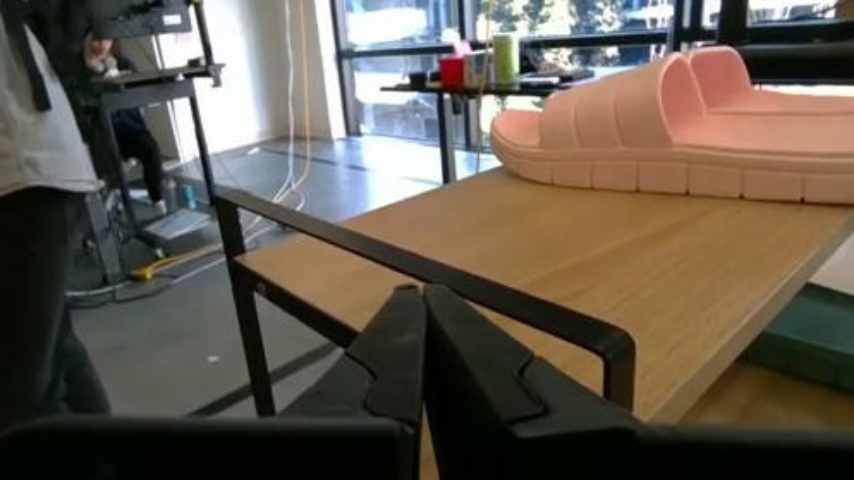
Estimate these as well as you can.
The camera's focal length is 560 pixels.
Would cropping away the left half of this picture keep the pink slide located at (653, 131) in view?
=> yes
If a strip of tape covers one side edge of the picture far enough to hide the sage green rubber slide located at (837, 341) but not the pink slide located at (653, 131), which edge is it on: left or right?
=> right
